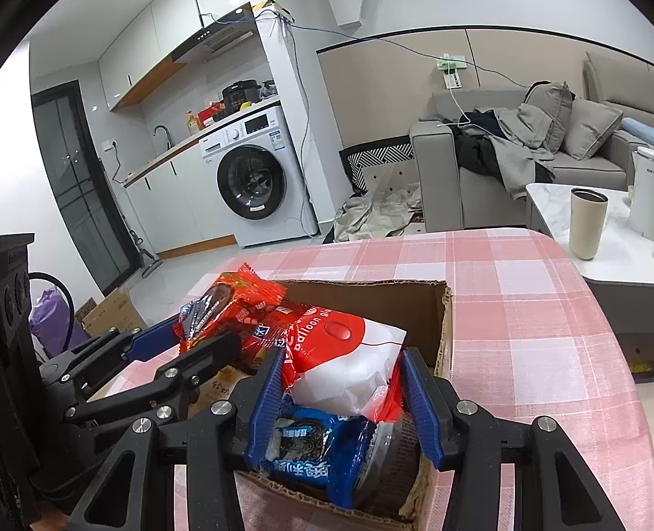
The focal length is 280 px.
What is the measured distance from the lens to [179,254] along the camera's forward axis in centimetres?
265.5

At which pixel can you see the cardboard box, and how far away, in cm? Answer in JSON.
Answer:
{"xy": [367, 293], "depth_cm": 24.9}

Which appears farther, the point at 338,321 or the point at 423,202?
the point at 423,202

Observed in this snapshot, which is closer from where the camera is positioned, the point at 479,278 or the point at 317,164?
the point at 479,278

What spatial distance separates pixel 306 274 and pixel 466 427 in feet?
1.60

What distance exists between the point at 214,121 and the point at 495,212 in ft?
7.02

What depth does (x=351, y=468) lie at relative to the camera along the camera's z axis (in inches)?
5.01

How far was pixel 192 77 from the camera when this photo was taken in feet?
6.80

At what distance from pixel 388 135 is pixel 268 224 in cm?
116.4

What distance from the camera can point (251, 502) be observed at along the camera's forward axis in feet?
0.62

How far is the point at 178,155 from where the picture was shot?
2.01 m

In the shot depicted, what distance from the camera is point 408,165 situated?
1989mm

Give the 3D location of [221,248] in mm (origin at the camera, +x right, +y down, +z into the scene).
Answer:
(-961, -169, 2455)

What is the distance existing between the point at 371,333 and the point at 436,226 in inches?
62.98

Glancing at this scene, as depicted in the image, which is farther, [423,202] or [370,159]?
[370,159]

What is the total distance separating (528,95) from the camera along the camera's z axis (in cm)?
125.6

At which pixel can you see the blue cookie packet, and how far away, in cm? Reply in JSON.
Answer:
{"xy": [312, 449], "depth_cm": 14.1}

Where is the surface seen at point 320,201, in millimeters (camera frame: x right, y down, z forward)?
(-46, -441, 1904)

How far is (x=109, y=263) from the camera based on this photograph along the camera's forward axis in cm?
232.5

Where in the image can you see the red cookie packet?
(234, 307)
